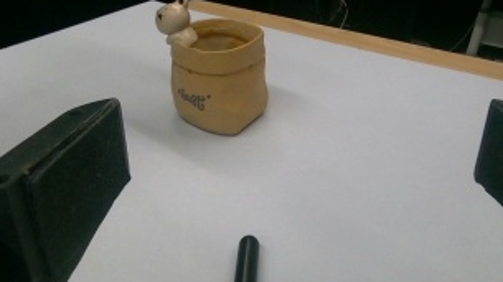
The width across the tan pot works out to 8 cm.
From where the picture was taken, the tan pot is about 27 cm away.
